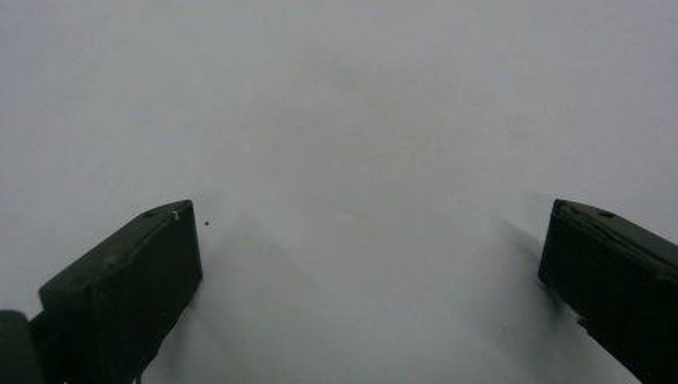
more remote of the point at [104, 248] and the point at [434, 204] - the point at [434, 204]
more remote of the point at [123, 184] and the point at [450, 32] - the point at [450, 32]
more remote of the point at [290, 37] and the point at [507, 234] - the point at [290, 37]
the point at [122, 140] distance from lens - 0.116 m
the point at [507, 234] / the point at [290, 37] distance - 0.105 m
